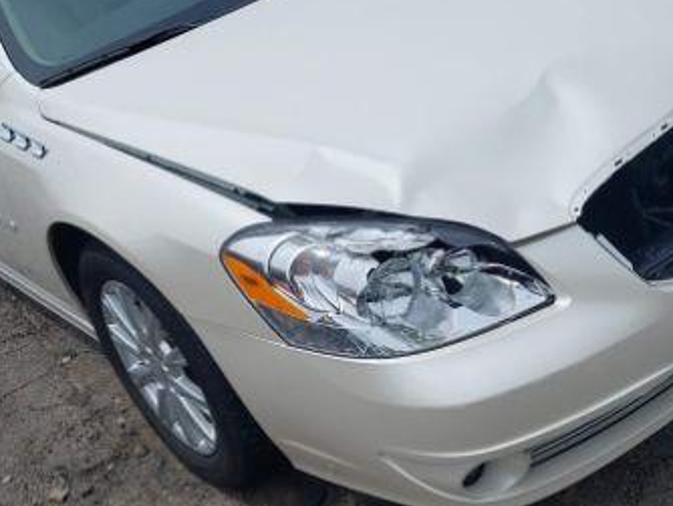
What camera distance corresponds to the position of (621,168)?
7.31 feet

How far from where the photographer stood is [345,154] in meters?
2.29

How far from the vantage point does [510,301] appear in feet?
7.10

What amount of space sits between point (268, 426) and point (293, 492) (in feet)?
1.42

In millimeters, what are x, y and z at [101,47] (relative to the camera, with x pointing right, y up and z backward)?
(-651, 570, -2955)

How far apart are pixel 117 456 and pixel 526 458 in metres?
1.44

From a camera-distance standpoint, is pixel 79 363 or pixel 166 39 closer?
pixel 166 39

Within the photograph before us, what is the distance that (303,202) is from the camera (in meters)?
2.24

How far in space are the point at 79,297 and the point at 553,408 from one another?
149 centimetres

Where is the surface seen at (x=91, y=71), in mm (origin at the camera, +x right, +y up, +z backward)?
(-661, 489, -2877)

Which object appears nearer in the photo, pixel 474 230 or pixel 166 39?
pixel 474 230

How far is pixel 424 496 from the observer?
90.8 inches

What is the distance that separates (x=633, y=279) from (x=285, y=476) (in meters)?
1.16

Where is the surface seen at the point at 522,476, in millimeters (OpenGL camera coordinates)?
(383, -459, -2278)

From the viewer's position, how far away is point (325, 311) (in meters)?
2.20

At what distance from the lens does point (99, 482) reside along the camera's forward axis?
124 inches

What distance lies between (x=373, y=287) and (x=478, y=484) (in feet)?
1.54

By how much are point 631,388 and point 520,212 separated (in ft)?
1.39

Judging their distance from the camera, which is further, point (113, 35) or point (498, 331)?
point (113, 35)

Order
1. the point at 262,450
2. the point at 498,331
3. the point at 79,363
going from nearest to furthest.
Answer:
the point at 498,331 → the point at 262,450 → the point at 79,363

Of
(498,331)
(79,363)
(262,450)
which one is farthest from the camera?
(79,363)

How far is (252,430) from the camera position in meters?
2.63

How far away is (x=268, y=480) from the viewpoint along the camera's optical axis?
2917 mm
